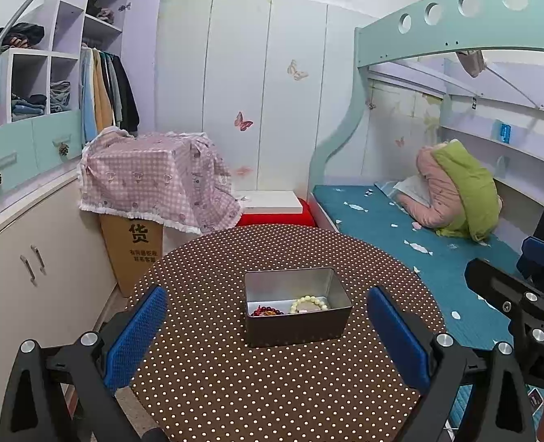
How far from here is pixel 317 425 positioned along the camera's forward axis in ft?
0.708

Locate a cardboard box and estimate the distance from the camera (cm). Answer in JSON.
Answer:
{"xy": [132, 247], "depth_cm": 112.2}

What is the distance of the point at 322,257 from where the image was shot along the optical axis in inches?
21.27

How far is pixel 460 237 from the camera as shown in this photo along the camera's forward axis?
3.994 feet

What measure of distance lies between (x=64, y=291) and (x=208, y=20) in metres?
1.768

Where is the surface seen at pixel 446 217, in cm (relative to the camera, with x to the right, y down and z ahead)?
(99.9, -1.4, 119.0)

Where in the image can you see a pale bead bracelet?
(310, 303)

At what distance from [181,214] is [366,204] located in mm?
1162

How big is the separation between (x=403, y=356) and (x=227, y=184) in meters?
1.521

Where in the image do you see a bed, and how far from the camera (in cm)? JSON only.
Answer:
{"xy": [410, 231], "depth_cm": 128.1}

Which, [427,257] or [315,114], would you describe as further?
[315,114]

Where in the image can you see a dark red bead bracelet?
(266, 311)

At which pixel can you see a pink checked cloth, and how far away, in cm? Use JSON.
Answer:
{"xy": [152, 178], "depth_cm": 97.5}

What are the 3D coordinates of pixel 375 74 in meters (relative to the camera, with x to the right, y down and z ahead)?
(0.761, -1.062, 1.494)

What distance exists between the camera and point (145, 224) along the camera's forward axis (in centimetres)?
107.0

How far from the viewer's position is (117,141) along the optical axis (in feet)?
3.800

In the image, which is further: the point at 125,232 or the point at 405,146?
the point at 405,146

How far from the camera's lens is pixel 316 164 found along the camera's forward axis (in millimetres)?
1774

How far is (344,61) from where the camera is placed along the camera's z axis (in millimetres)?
1470

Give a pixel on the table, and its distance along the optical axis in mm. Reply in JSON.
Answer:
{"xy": [267, 402], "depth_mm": 245}

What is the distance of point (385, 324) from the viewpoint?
90 millimetres

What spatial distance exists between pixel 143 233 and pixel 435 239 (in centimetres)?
154.1

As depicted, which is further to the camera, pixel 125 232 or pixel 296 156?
pixel 296 156
